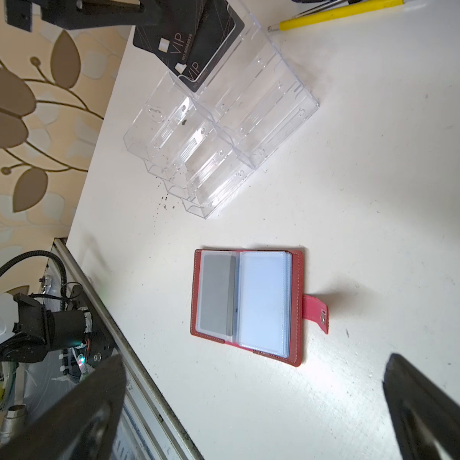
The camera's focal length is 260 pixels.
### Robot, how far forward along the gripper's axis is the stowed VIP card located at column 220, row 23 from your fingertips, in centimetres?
23.4 cm

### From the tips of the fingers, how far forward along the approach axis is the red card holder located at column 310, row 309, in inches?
4.9 in

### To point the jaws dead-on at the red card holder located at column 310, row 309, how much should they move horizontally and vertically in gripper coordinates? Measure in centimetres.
Right by 5.5 cm / down by 8.7 cm

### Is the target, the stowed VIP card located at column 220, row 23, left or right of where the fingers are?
Left

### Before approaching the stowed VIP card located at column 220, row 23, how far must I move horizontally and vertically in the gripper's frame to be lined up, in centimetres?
Left by 3.1 cm / up by 13.9 cm

